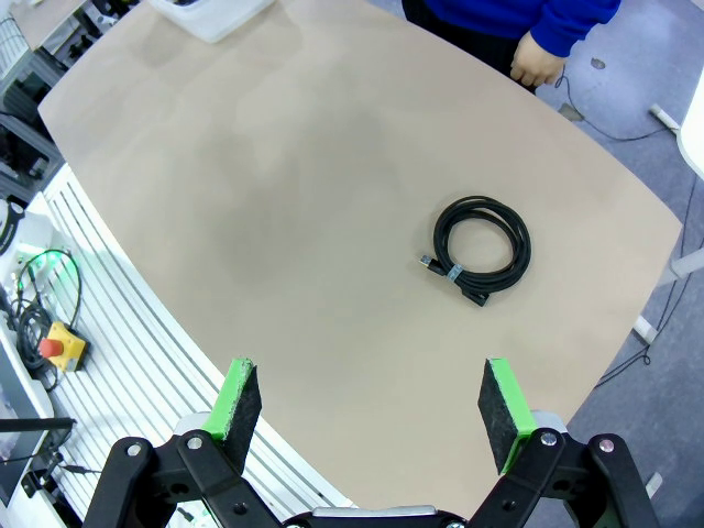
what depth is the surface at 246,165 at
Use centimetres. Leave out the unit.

56.0

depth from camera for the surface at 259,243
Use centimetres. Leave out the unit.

52.8

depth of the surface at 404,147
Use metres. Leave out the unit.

0.535

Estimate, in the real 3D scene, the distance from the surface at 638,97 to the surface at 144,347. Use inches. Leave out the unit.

84.1

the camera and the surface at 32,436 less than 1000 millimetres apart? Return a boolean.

true

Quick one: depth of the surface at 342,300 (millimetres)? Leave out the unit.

495

